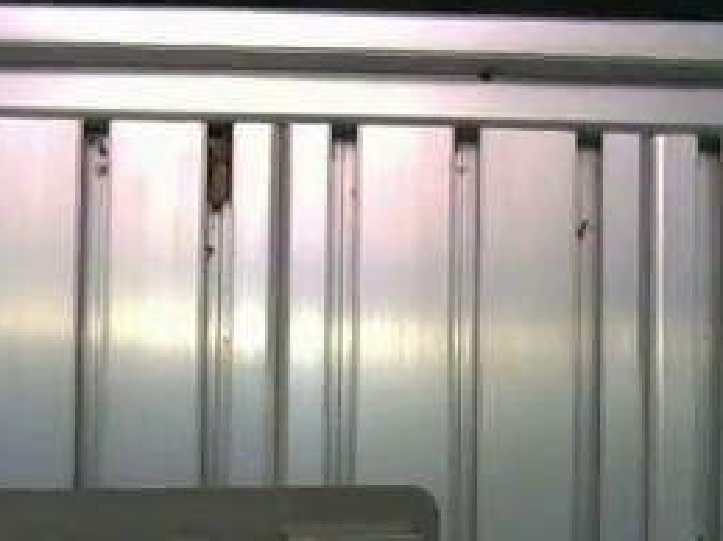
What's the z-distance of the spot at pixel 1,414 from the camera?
346 mm
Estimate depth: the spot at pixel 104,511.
332 mm
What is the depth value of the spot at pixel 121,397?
349 mm
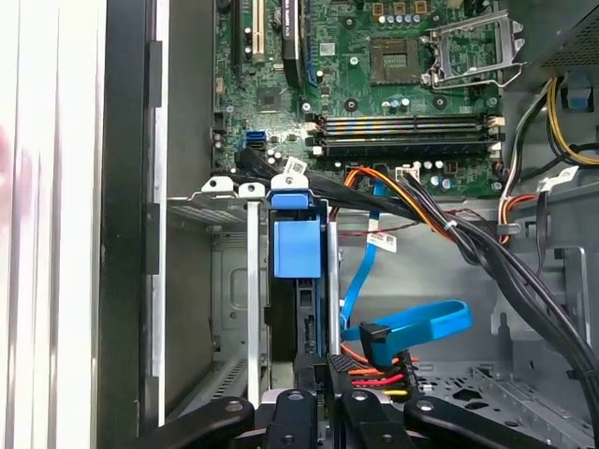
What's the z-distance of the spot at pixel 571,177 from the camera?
227 mm
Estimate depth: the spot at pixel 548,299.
208 mm
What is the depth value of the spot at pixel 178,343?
229 mm
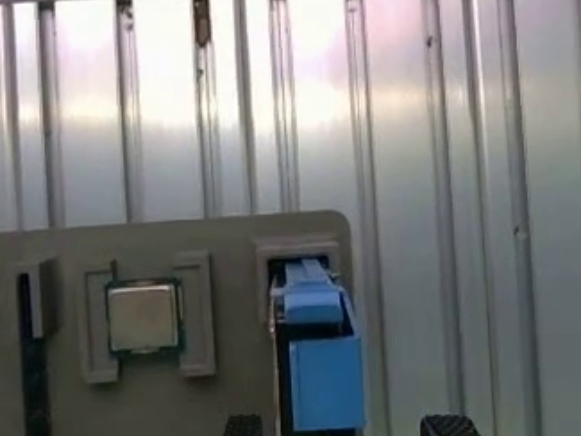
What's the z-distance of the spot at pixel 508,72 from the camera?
370 mm
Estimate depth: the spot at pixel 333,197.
366 mm
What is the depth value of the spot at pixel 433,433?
149 mm
